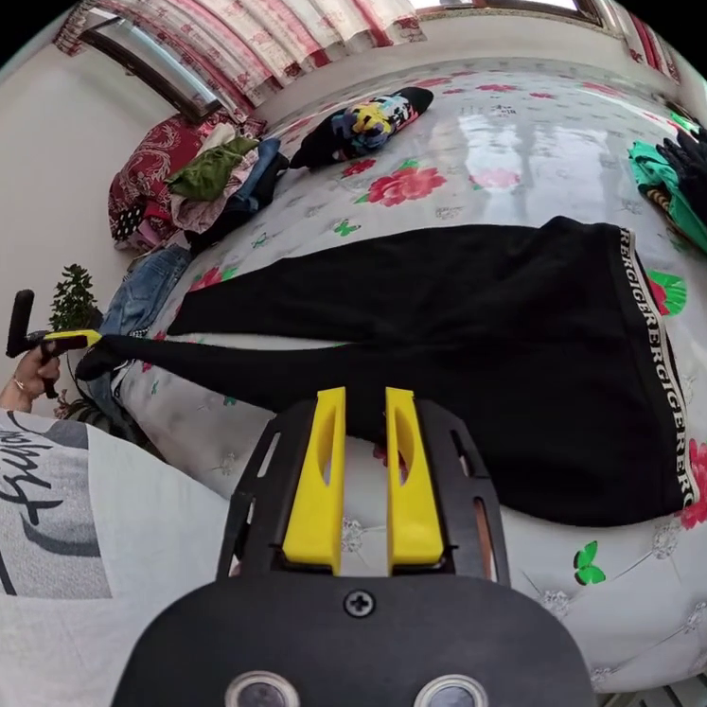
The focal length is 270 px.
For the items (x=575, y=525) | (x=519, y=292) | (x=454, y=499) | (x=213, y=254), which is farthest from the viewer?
(x=213, y=254)

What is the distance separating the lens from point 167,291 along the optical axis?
87.4 cm

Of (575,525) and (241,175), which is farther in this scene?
(241,175)

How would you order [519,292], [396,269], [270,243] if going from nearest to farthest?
[519,292], [396,269], [270,243]

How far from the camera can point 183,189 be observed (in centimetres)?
63.2

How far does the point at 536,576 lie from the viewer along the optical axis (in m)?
0.146

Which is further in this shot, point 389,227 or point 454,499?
point 389,227

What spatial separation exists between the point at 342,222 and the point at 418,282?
26.2cm

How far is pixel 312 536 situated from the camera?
56 millimetres

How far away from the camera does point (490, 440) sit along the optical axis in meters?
0.222

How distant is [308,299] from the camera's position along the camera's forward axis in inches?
17.26

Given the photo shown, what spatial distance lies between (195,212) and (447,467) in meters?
0.949

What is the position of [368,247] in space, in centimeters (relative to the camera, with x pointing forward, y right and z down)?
(43.5, 2.5, -17.8)

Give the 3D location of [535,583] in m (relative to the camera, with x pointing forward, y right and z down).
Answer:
(0.142, 0.165, 0.193)

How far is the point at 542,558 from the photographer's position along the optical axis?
0.153m

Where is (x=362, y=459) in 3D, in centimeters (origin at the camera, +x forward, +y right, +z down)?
(27.6, 1.0, 11.5)

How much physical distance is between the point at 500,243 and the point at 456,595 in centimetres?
38.9

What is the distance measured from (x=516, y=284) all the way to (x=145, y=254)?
2.128 meters

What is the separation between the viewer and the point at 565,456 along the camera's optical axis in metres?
0.185

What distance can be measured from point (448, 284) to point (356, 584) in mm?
336

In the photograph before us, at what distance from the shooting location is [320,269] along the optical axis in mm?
462

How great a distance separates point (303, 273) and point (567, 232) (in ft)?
1.380

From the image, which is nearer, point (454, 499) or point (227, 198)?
point (454, 499)
